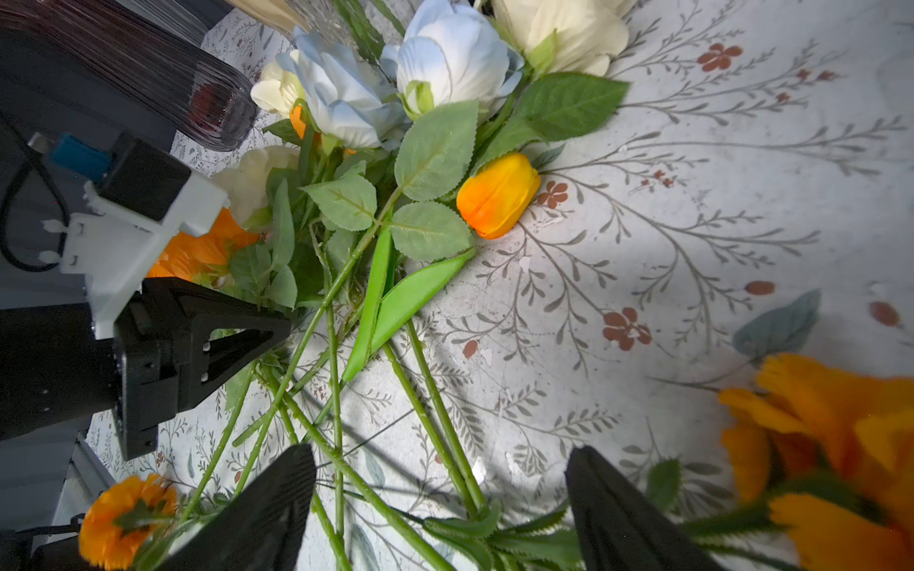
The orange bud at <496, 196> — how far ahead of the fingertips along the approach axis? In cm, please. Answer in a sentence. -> Projected onto the approach axis, the distance from the fingertips to the orange bud at <496, 196> comes to 10.4 centimetres.
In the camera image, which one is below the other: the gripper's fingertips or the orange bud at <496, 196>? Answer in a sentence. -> In the camera image, the gripper's fingertips are below the orange bud at <496, 196>.
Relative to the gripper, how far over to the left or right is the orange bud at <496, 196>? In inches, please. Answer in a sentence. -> The lateral move that lines the hand up with the orange bud at <496, 196> is 1.0 inches to the right.
